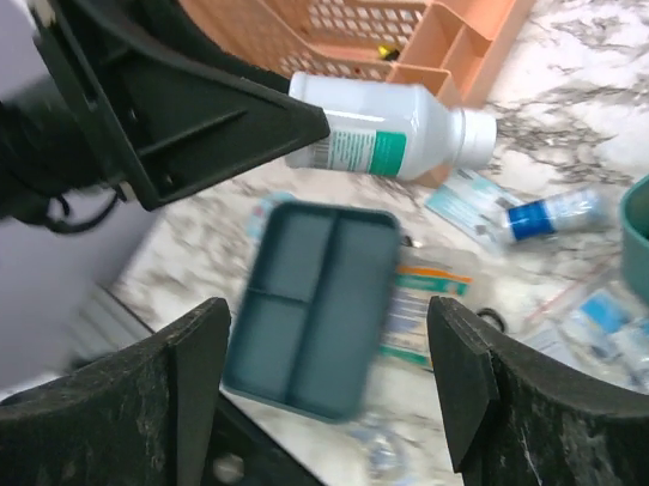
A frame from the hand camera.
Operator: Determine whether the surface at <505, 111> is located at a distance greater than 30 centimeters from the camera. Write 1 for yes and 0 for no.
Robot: 1
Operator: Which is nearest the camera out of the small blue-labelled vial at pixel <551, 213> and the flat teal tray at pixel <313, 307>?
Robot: the small blue-labelled vial
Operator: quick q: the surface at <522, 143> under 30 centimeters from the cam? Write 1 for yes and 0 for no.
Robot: 0
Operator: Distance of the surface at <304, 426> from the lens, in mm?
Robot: 474 millimeters
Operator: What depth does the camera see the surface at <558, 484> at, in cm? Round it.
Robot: 6 centimeters
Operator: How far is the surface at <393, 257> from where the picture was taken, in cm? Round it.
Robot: 48 centimeters
